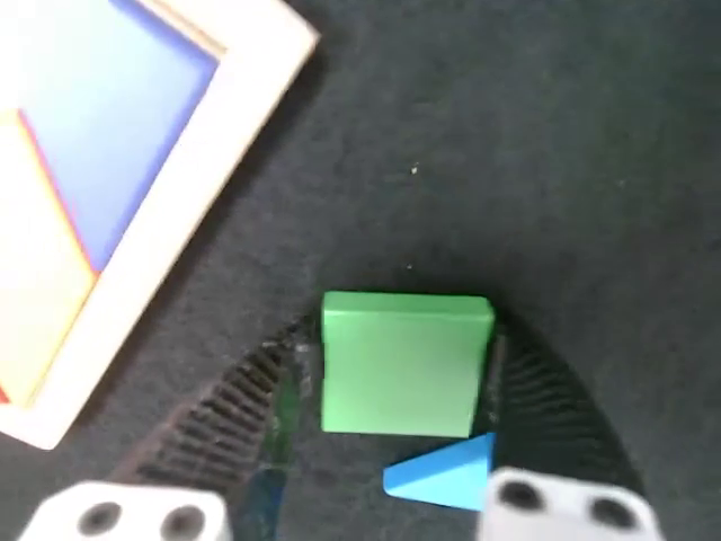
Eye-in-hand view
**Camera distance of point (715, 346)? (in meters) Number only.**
0.117

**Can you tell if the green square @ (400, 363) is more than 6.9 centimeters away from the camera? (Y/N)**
Y.

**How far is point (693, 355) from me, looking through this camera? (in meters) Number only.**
0.119

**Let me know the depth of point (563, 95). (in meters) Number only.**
0.092

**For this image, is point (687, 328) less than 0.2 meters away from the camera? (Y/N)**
Y.

